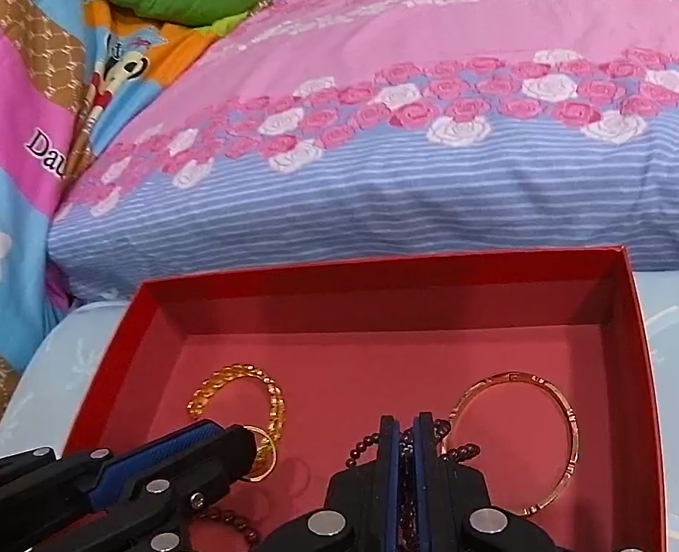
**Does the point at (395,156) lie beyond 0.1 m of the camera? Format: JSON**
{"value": true}

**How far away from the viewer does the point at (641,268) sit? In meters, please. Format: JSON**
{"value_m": 0.210}

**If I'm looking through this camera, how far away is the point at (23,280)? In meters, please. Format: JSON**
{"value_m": 0.361}

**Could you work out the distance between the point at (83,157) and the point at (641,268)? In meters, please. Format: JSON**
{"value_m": 0.525}

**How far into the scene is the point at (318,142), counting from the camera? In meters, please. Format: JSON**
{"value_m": 0.303}

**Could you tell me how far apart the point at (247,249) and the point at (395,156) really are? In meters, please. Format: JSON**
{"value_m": 0.112}

